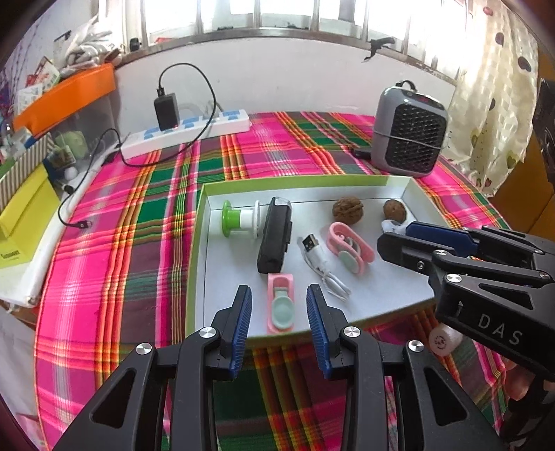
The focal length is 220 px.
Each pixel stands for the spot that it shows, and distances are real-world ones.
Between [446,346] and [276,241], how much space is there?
162mm

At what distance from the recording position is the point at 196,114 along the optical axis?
0.469 meters

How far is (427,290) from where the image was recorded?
16.0cm

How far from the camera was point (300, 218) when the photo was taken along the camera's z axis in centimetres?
21.6

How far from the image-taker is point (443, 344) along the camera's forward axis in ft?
0.360

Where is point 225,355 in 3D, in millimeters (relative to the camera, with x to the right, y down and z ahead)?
(-20, 48, 69)

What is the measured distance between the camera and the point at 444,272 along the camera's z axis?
7.3 cm

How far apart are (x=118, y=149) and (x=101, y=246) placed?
304 mm

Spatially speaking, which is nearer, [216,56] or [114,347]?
[114,347]

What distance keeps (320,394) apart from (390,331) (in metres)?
0.073

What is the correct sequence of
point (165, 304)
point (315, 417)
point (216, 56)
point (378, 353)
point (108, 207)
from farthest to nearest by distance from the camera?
point (216, 56) > point (108, 207) > point (165, 304) > point (315, 417) > point (378, 353)

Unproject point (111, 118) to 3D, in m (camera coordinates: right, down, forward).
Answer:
(-0.416, -0.275, 0.373)

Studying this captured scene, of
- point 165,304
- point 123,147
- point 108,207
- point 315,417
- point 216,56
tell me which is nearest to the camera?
point 315,417

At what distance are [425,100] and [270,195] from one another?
0.823ft

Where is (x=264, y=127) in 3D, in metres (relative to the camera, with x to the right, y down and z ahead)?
(-0.026, -0.192, 0.393)

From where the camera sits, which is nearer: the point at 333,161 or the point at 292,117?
the point at 333,161

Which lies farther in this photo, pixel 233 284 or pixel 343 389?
pixel 233 284

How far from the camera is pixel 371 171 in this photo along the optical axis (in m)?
0.291

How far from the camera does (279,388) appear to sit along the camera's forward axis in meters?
0.113

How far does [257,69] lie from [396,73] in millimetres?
389

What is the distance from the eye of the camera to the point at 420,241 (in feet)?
0.330

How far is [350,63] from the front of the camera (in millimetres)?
421

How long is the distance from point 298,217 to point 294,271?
0.063 m
